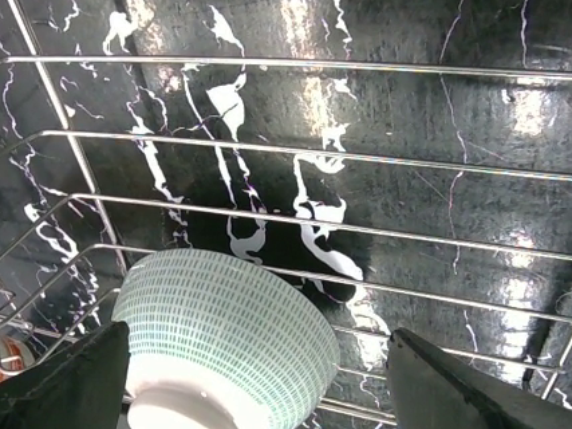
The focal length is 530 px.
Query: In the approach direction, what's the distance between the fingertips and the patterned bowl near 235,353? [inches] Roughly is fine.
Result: 1 in
